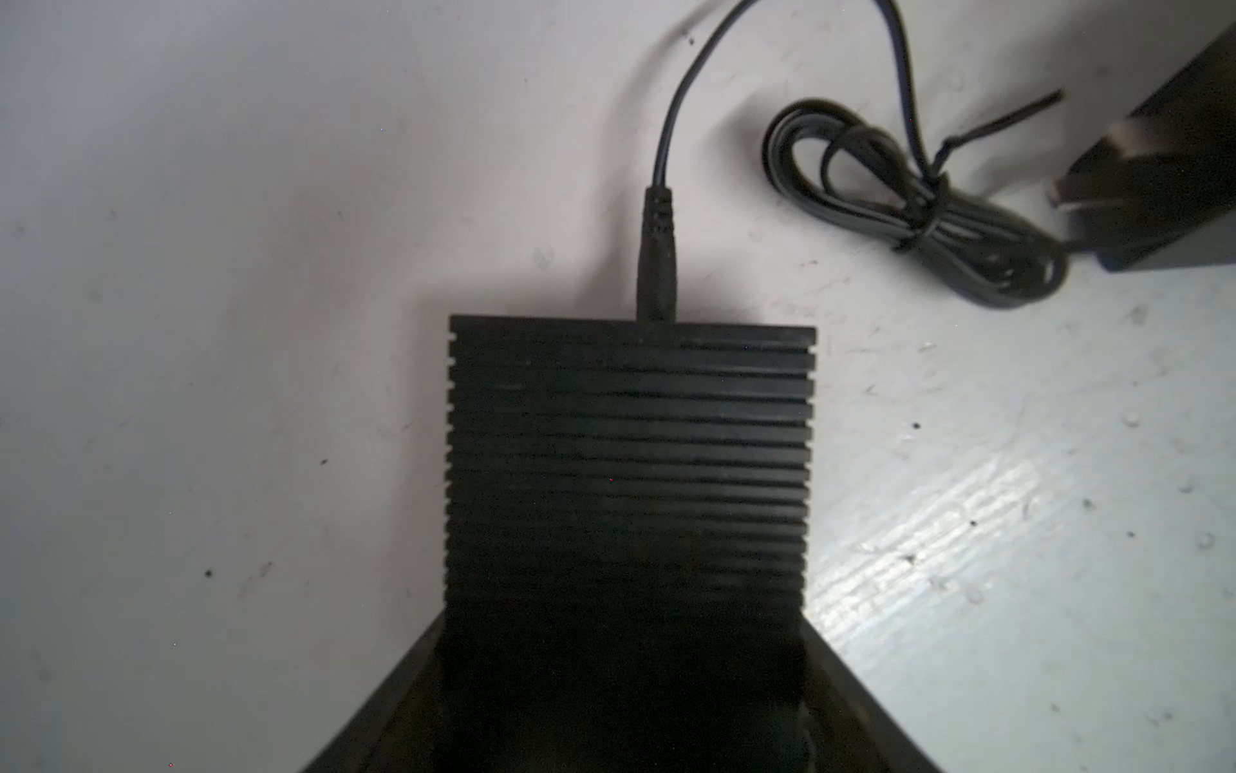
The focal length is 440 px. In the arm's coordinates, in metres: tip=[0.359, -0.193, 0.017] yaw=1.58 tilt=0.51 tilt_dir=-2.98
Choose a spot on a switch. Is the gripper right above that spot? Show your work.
Switch: pixel (628, 455)
Where the gripper would land: (614, 607)
Gap right in the image ≈ 0.005 m
Gap up in the image ≈ 0.037 m
Image right, in the arm's axes = (cos(yaw), sin(yaw)) = (cos(1.58), sin(1.58)) = (-0.009, 1.000)
Image up, in the arm's axes = (-sin(yaw), cos(yaw)) = (-1.000, -0.009)
Move = gap right × image right + gap up × image up = 0.005 × (-0.009, 1.000) + 0.037 × (-1.000, -0.009) = (-0.037, 0.005) m
Goal = tip + move = (0.359, -0.193) + (-0.037, 0.005) = (0.322, -0.188) m
Distance to move = √((-0.037)² + 0.005²) = 0.037 m
Lined up (within 0.02 m)? 0.037 ≥ 0.02, so no
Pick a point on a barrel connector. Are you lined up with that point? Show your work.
Barrel connector: pixel (657, 268)
Where the gripper would land: (614, 607)
Gap right in the image ≈ 0.011 m
Gap up in the image ≈ 0.070 m
Image right, in the arm's axes = (cos(yaw), sin(yaw)) = (cos(1.58), sin(1.58)) = (-0.009, 1.000)
Image up, in the arm's axes = (-sin(yaw), cos(yaw)) = (-1.000, -0.009)
Move = gap right × image right + gap up × image up = 0.011 × (-0.009, 1.000) + 0.070 × (-1.000, -0.009) = (-0.070, 0.010) m
Goal = tip + move = (0.359, -0.193) + (-0.070, 0.010) = (0.289, -0.183) m
Distance to move = √((-0.070)² + 0.010²) = 0.071 m
Lined up (within 0.02 m)? 0.071 ≥ 0.02, so no
